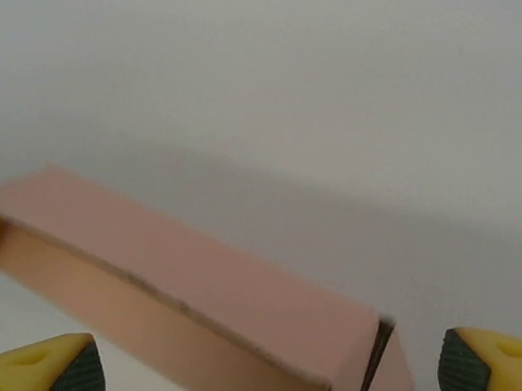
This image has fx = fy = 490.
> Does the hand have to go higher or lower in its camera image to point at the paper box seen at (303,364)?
The gripper should go down.
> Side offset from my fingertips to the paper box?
Close to 8 mm right.
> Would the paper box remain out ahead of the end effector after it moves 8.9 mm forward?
yes
